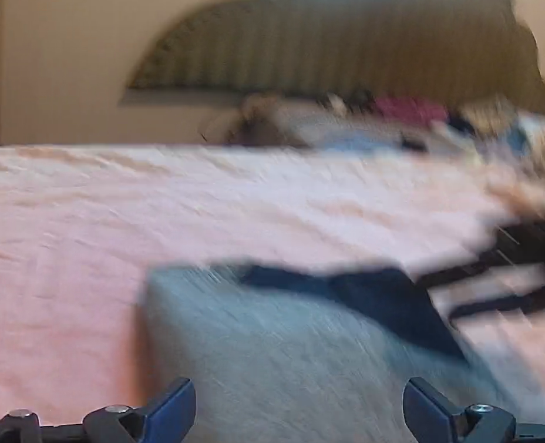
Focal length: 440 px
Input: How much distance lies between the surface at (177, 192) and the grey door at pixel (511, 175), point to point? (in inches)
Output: I can't tell, because I don't see any grey door.
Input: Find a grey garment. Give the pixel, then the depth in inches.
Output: (295, 377), 7.9 inches
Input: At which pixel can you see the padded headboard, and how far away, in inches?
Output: (336, 48), 55.5 inches
